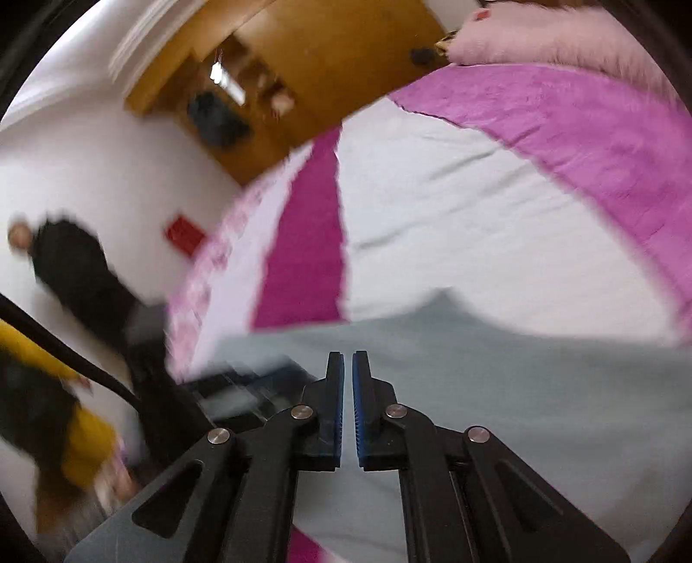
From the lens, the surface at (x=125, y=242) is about 62.0 inches away.
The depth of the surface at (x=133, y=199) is 68.1 inches.
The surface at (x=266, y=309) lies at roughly 15.7 inches from the camera.
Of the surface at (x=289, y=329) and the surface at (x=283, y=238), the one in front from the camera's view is the surface at (x=289, y=329).
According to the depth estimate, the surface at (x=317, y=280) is 14.3 inches from the camera.
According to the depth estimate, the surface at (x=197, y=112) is 88.0 inches from the camera.
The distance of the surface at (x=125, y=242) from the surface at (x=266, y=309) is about 81.4 inches.
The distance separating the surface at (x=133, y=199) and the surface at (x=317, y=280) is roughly 96.8 inches.
